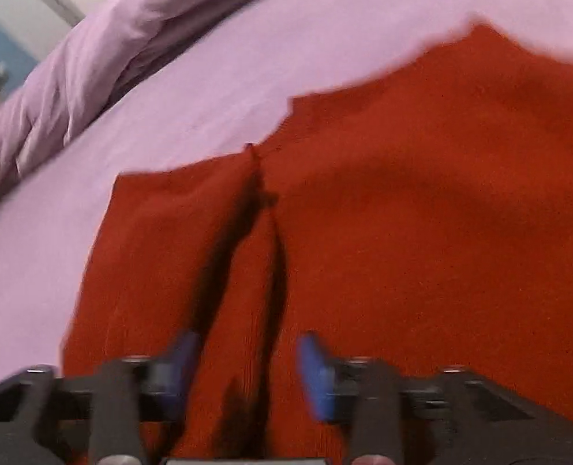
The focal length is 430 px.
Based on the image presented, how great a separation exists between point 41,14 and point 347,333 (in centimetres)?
251.8

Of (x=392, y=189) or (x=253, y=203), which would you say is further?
(x=253, y=203)

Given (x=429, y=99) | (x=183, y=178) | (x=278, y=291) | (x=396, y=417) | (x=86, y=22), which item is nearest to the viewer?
(x=396, y=417)

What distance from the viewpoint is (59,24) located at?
1929 mm

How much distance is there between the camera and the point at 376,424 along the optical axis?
0.07 metres

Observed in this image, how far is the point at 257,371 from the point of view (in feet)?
0.54

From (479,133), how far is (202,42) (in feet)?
1.94

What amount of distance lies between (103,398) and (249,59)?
0.47 meters

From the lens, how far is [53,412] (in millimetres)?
69

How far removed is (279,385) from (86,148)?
69.3 centimetres

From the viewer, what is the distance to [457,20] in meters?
0.28

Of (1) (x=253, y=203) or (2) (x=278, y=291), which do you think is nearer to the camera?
(2) (x=278, y=291)

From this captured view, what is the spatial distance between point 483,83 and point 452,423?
189 mm

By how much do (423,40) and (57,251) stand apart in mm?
473

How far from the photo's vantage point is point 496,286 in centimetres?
14.8

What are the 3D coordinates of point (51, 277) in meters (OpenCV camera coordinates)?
(-0.274, 0.053, 0.448)

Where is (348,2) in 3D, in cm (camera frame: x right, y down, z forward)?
(7.2, -24.9, 41.6)

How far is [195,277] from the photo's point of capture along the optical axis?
19.0 centimetres

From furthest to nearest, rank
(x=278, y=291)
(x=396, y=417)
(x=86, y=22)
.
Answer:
(x=86, y=22), (x=278, y=291), (x=396, y=417)

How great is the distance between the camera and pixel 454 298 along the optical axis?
0.15 meters

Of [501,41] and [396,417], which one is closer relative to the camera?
[396,417]

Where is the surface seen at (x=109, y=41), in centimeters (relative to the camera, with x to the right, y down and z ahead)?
(-33.3, -37.1, 71.7)

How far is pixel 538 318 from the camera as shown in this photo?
131 millimetres
